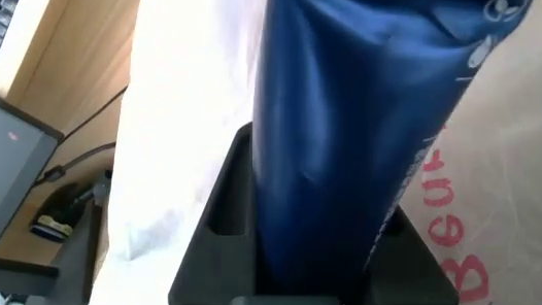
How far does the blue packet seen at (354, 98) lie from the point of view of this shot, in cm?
4.6 cm
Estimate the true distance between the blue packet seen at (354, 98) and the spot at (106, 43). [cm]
40.7 cm
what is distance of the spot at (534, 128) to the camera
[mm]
112 mm
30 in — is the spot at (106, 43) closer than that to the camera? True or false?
true
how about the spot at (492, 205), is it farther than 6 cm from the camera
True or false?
true
